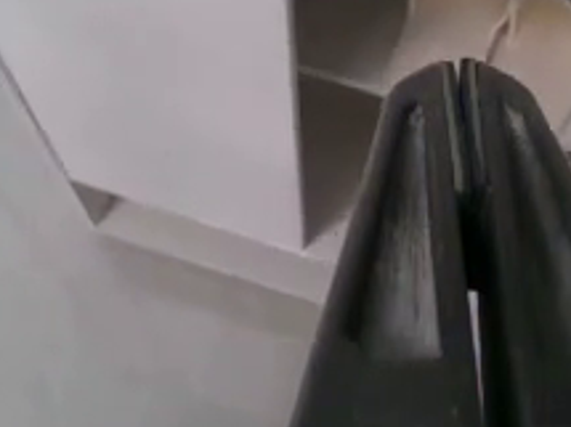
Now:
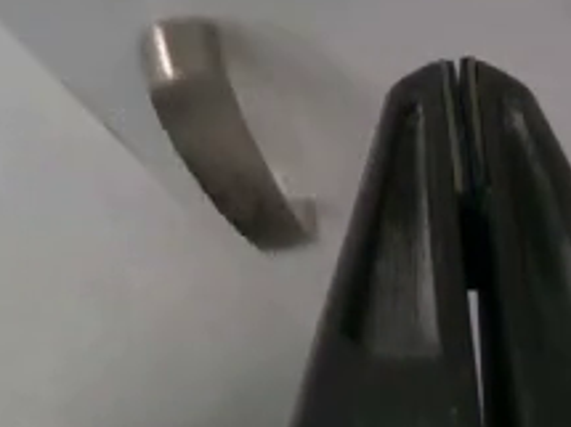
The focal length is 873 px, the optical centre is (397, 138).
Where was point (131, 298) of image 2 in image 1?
[54, 385]
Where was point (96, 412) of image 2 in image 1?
out of view
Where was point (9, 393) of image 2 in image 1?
out of view
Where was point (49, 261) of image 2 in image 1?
out of view
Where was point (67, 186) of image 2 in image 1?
out of view
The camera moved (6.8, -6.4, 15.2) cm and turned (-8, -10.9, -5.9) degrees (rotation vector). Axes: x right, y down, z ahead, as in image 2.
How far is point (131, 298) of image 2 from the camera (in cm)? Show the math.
In image 1: (54, 385)
Lens distortion: small
Without the rotation = (54, 385) rotated by (8, 10.9, 5.9) degrees = (225, 223)
Parallax in x = 225 - 131 = 94 px
Pixels from centre = 225 - 397 = -172 px
Depth = (focal length * move right - pixels from centre * move ahead) / parallax = (873 * 6.8 - (-172) * 15.2) / 94 = (5936.4 - (-2614.4)) / 94 = 8550.8 / 94 = 91.0 cm
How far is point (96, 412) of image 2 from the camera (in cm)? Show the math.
In image 1: out of view, so can't triangulate
Estimated depth: about 89.6 cm
